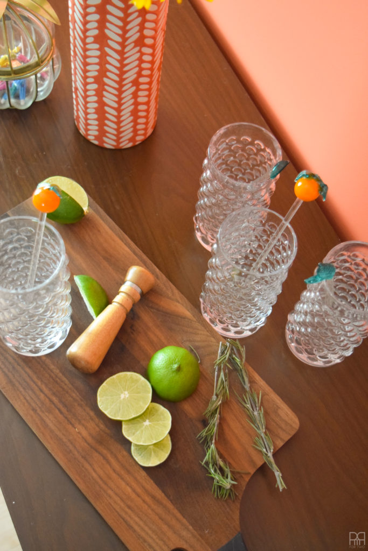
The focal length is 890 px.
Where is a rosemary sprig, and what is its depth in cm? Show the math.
Pixel: (212, 430)
Edges: (217, 496), (221, 343)
Size in pixels = sqrt((221 - 217)**2 + (496 - 343)**2) = 153 px
Physical size ~ 14.2 cm
Distance from the camera = focal length * physical size / size in pixels = 890 * 14.2 / 153 = 82.6 cm
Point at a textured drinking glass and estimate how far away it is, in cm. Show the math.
Pixel: (237, 275)
Edges: (224, 336), (266, 209)
Size in pixels = sqrt((266 - 224)**2 + (336 - 209)**2) = 134 px
Physical size ~ 13.0 cm
Distance from the camera = focal length * physical size / size in pixels = 890 * 13.0 / 134 = 86.3 cm
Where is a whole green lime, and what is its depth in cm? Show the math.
Pixel: (173, 373)
Edges: (166, 346), (180, 399)
Size in pixels = sqrt((180 - 166)**2 + (399 - 346)**2) = 55 px
Physical size ~ 5.2 cm
Distance from the camera = focal length * physical size / size in pixels = 890 * 5.2 / 55 = 84.1 cm
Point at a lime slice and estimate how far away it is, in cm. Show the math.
Pixel: (124, 395)
Edges: (97, 404), (151, 386)
Size in pixels = sqrt((151 - 97)**2 + (404 - 386)**2) = 57 px
Physical size ~ 5.2 cm
Distance from the camera = focal length * physical size / size in pixels = 890 * 5.2 / 57 = 81.2 cm
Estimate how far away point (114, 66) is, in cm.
85.9
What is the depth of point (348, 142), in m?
0.915
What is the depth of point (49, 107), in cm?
99.1
